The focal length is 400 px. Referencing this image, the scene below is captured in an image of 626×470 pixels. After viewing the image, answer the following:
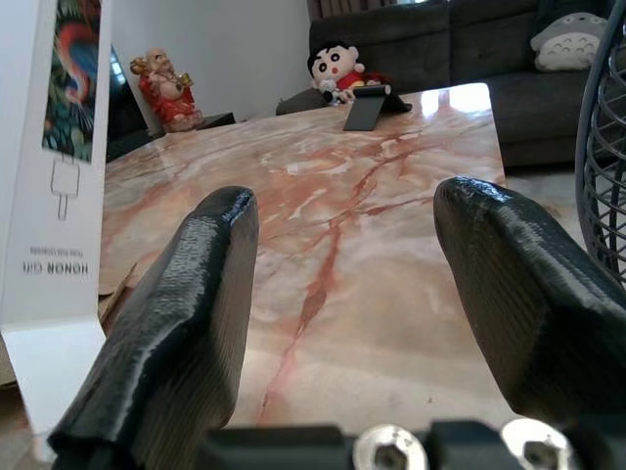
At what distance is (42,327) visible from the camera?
0.23 metres

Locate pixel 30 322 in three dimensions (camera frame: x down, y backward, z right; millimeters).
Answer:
(50, -224, -159)

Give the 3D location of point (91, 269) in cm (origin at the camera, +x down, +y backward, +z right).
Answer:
(2.3, -25.8, -14.3)

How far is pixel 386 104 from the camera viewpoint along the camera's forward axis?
64.6cm

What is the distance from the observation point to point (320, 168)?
0.51 meters

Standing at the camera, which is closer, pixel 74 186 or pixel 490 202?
pixel 490 202

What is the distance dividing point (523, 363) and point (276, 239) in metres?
0.31

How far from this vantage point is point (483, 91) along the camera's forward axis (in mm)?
665

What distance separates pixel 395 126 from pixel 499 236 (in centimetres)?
56.3

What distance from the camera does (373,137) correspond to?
0.58 m

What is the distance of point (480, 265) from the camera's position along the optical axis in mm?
77

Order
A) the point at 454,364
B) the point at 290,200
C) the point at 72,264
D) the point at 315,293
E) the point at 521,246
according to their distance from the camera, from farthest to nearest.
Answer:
the point at 290,200 > the point at 315,293 > the point at 72,264 > the point at 454,364 > the point at 521,246

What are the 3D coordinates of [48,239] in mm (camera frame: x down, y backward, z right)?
(3, -232, -154)

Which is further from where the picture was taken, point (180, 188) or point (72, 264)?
point (180, 188)

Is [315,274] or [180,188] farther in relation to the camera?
[180,188]

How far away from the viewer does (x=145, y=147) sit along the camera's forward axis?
36.98 inches

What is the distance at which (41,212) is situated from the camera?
22.7cm

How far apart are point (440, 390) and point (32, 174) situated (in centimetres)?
24.7

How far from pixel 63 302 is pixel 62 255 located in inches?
1.13

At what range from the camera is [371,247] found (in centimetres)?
32.0

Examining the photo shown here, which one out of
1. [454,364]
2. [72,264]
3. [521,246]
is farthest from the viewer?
[72,264]

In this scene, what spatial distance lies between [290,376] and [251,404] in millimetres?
26

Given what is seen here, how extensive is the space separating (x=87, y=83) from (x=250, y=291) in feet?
0.81
